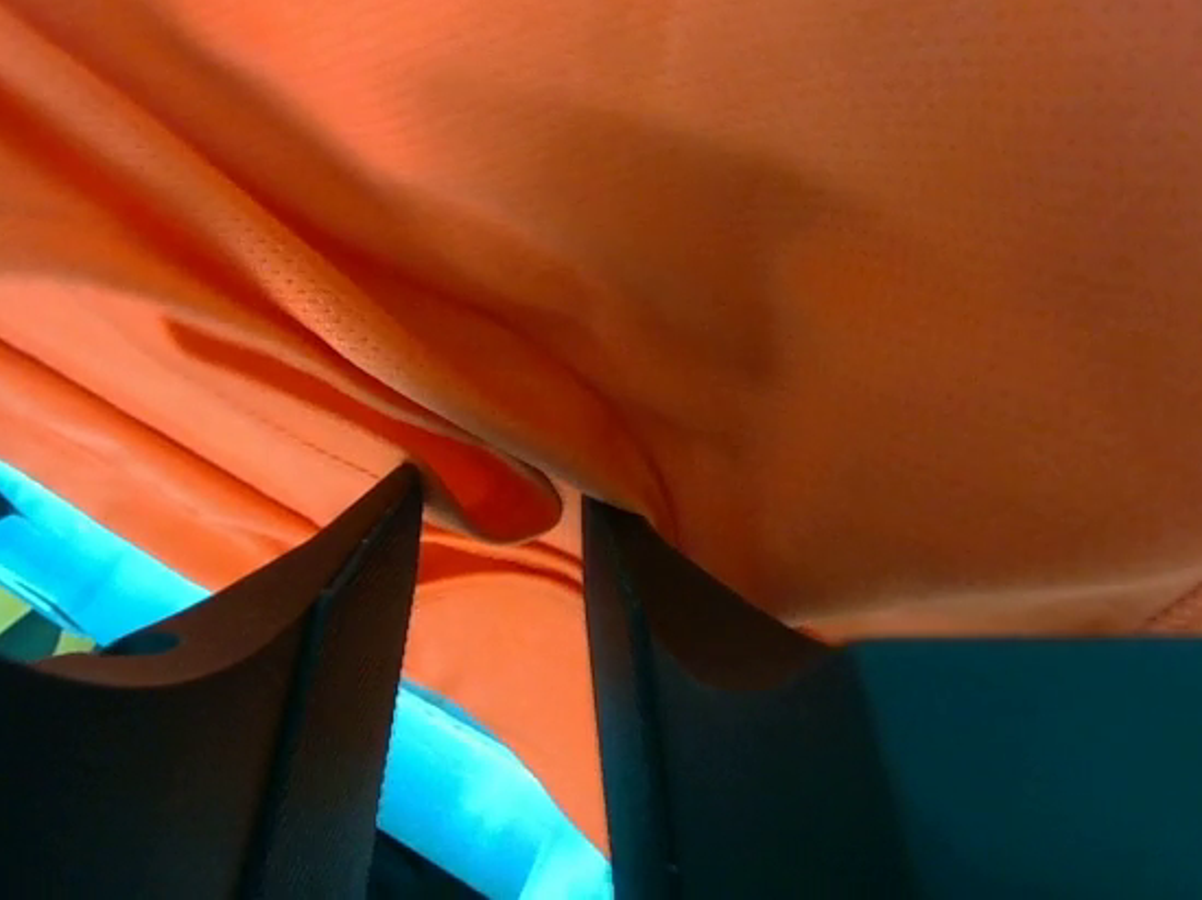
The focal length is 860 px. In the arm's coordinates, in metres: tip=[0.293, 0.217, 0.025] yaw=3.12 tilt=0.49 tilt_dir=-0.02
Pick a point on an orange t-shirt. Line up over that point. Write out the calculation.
Orange t-shirt: at (768, 202)
Going straight down, the gripper lands at: (519, 452)
Offset right in the picture ≈ 0.032 m
Offset up in the picture ≈ 0.067 m
Picture right, in the arm's axes = (cos(yaw), sin(yaw)) = (cos(3.12), sin(3.12)) = (-1.000, 0.022)
Picture up, in the arm's axes = (-sin(yaw), cos(yaw)) = (-0.022, -1.000)
Move = offset right × picture right + offset up × picture up = 0.032 × (-1.000, 0.022) + 0.067 × (-0.022, -1.000) = (-0.033, -0.066) m
Target = tip + move = (0.293, 0.217) + (-0.033, -0.066) = (0.260, 0.151) m
Distance to move = √((-0.033)² + (-0.066)²) = 0.074 m
Lined up already (within 0.02 m)? 0.074 ≥ 0.02, so no
